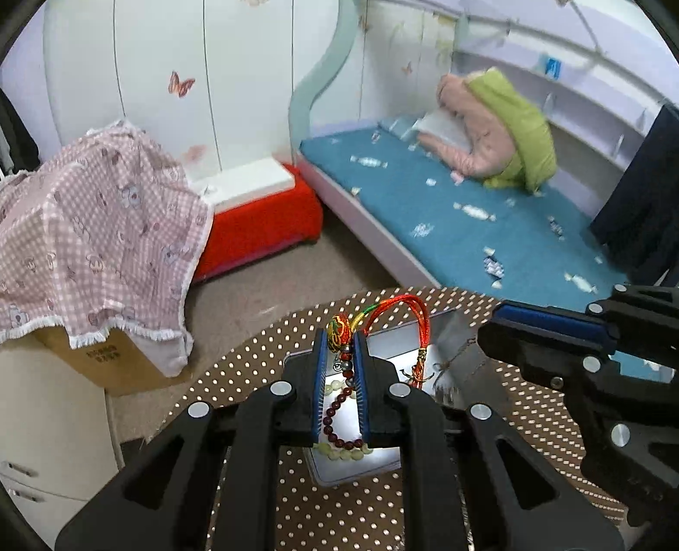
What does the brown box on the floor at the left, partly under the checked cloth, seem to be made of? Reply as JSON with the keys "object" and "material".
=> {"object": "brown box", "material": "cardboard"}
Pick the farther one: the surface at 145,195 or the blue cover at 470,208.
=> blue cover at 470,208
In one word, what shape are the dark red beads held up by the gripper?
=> Round
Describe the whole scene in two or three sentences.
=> A black gripper is holding a beaded bracelet with colorful cords above a tray on a table covered in brown polka-dot cloth. Behind it is a bedroom with a bed that has a blue fish-patterned sheet, along with pink and green bedding piled near the wall. To the left are a red item with a white object on top and a pink checked cloth draped over some things.
